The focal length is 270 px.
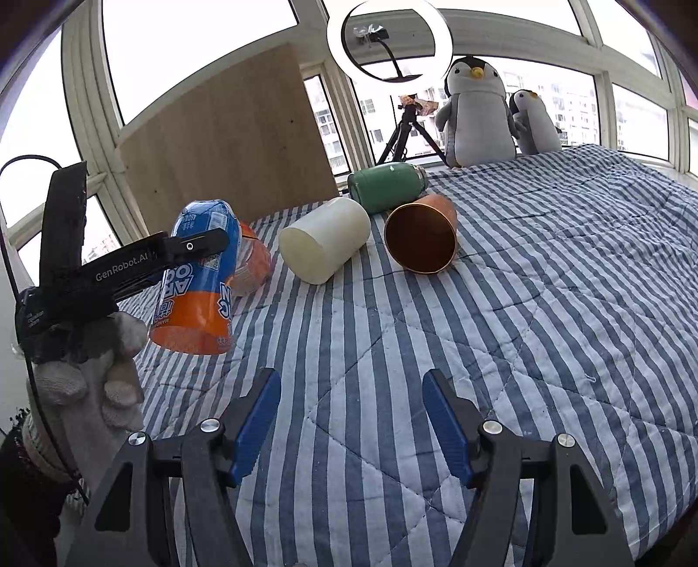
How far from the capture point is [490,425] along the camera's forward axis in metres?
0.07

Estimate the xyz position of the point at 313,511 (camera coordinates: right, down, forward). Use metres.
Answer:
(-0.021, 0.120, 0.120)

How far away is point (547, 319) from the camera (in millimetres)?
171

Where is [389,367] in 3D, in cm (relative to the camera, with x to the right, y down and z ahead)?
(2.8, 4.6, 18.6)

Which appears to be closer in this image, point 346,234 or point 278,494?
point 278,494

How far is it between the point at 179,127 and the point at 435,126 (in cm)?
61.2

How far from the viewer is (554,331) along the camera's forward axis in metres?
0.16

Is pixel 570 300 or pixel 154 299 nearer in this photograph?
pixel 570 300

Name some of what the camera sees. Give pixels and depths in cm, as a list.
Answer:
- striped bedspread (523, 349): 16.0 cm
- wooden board (227, 144): 48.8 cm
- green flask (385, 186): 37.7 cm
- copper cup (420, 240): 27.2 cm
- cream cup (325, 247): 25.9 cm

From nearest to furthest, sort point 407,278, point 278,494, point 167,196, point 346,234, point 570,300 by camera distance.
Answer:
point 278,494, point 570,300, point 407,278, point 346,234, point 167,196

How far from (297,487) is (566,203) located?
0.47 meters

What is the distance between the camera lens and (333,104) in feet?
1.64

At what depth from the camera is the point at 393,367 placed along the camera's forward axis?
0.604ft

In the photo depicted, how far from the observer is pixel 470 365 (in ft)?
0.54

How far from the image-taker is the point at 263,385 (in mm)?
100

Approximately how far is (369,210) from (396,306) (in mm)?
217

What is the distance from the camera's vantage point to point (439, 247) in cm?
25.8

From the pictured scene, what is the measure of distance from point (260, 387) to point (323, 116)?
0.66 m
